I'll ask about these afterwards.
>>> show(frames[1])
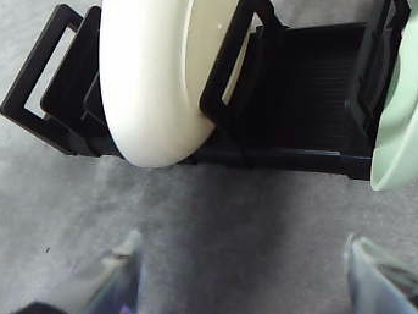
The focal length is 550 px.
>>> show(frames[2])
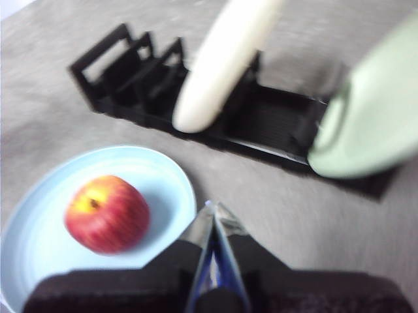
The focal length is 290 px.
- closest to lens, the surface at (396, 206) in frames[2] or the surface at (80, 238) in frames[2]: the surface at (80, 238) in frames[2]
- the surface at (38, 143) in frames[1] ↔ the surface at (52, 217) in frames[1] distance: 10.4 cm
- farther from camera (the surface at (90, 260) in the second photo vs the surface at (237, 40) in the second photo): the surface at (90, 260) in the second photo
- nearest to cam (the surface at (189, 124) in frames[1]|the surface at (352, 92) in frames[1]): the surface at (352, 92) in frames[1]
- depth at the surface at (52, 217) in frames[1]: 50.7 cm
